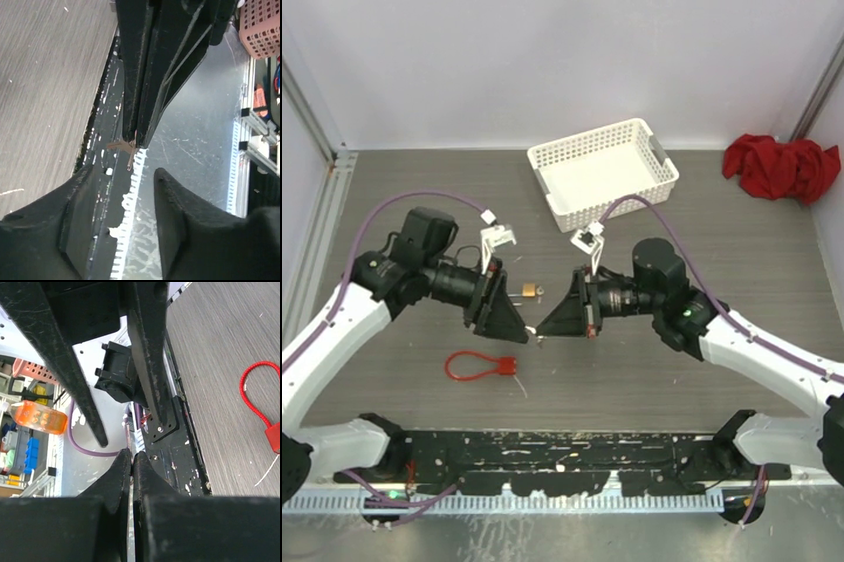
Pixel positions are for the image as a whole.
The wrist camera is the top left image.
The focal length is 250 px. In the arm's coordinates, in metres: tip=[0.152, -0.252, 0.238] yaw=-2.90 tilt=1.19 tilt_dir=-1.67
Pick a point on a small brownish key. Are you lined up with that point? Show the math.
Small brownish key: at (127, 148)
Going straight down, the gripper lands at: (9, 181)
Offset right in the image ~ 0.003 m
Offset up in the image ~ 0.015 m
Image right, in the arm's axes = (cos(yaw), sin(yaw)) = (cos(-2.90), sin(-2.90)) = (-0.971, -0.239)
Image up, in the arm's axes = (-sin(yaw), cos(yaw)) = (0.239, -0.971)
Move = offset right * image right + offset up * image up = 0.003 * (-0.971, -0.239) + 0.015 * (0.239, -0.971) = (0.001, -0.015) m
New position = tip + move = (0.152, -0.252) + (0.001, -0.015) = (0.153, -0.267) m
Length of the move = sqrt(0.001**2 + (-0.015)**2) = 0.015 m
Lined up (within 0.02 m)? 0.015 < 0.02, so yes
